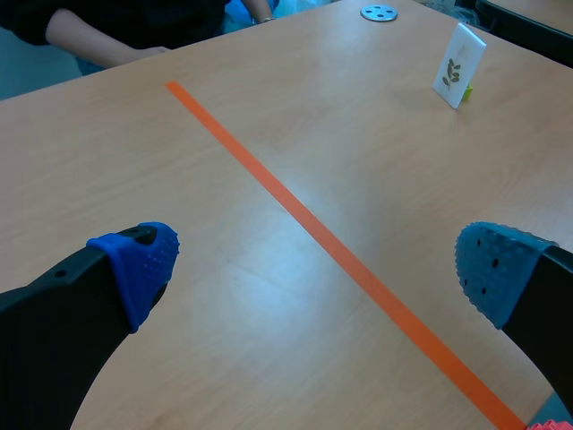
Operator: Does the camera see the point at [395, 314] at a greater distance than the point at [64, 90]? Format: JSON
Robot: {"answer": false}
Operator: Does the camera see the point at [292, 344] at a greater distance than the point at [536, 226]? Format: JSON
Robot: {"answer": false}
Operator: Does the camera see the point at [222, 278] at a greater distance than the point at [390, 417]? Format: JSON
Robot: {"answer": true}
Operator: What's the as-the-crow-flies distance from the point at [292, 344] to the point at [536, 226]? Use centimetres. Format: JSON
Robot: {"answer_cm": 29.7}
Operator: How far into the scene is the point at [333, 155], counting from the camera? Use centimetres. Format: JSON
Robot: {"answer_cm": 43.6}
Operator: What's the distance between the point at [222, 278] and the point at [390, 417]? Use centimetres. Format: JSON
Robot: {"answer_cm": 18.2}
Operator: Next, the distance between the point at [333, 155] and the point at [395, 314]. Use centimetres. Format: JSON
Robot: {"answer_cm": 21.0}
